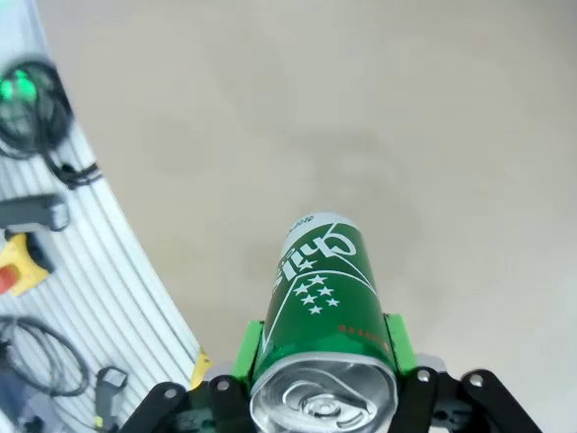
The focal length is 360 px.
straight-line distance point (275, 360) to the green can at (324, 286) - 3.4 cm.
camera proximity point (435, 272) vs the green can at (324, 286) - The green can at (324, 286).
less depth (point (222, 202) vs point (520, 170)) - Point (520, 170).
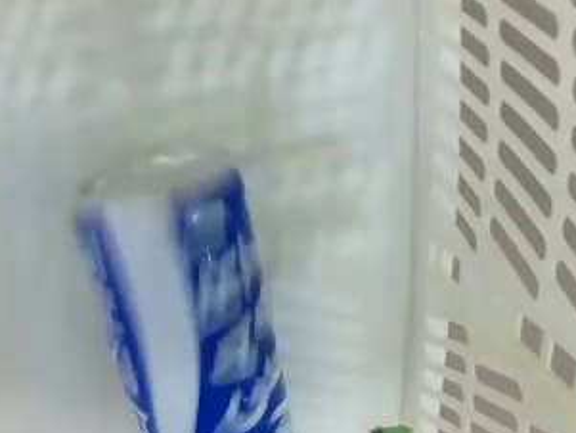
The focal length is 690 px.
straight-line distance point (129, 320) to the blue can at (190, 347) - 2.0 cm.
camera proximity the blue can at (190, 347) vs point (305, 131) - The blue can at (190, 347).
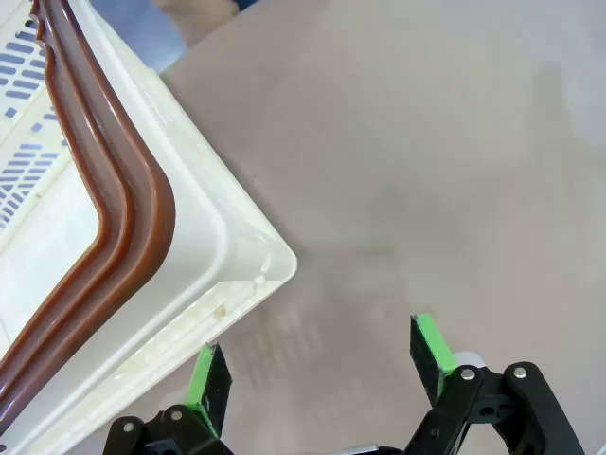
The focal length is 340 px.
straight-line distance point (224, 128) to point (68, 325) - 25.3 cm.
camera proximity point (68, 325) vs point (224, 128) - Point (68, 325).
